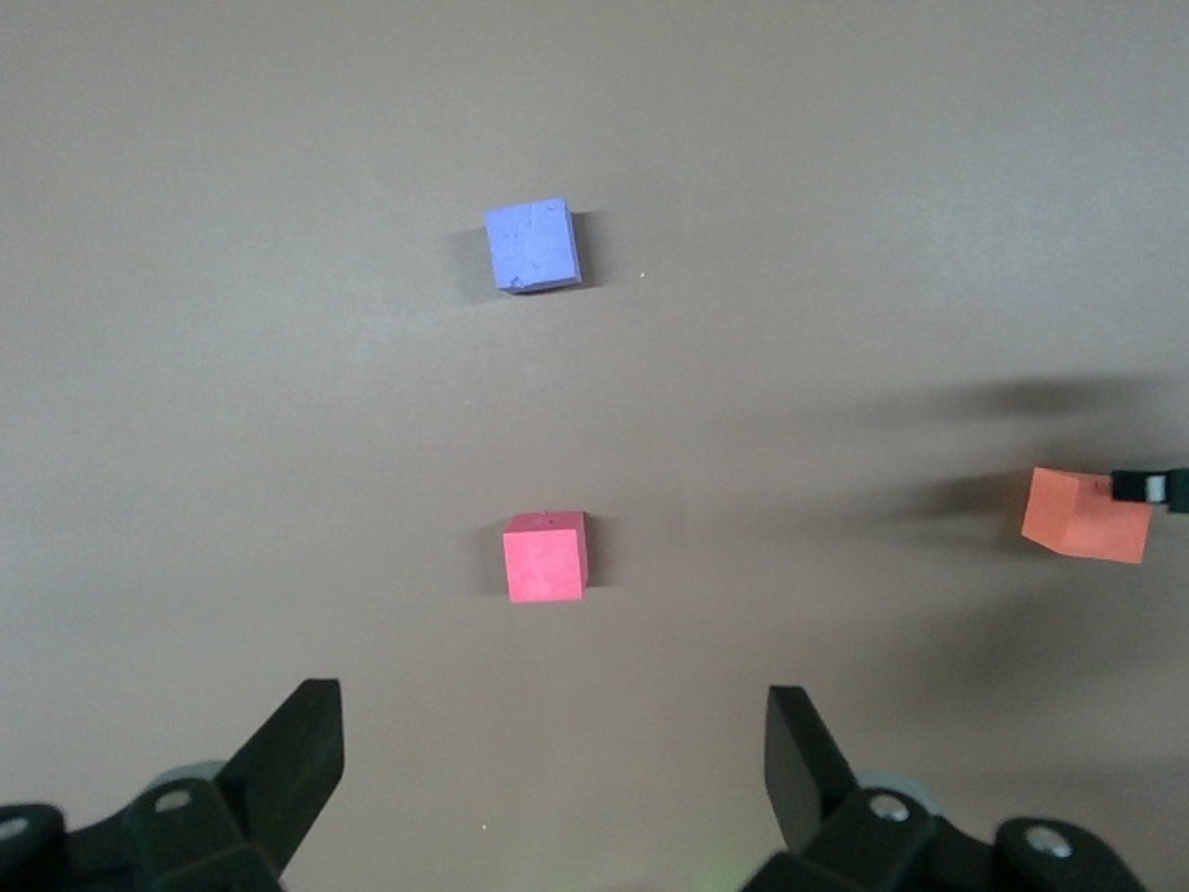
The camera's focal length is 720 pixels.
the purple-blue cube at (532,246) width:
6.7 cm
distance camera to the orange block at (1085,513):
54.6 cm
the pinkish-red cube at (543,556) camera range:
57.2 cm
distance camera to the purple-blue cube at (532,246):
53.7 cm
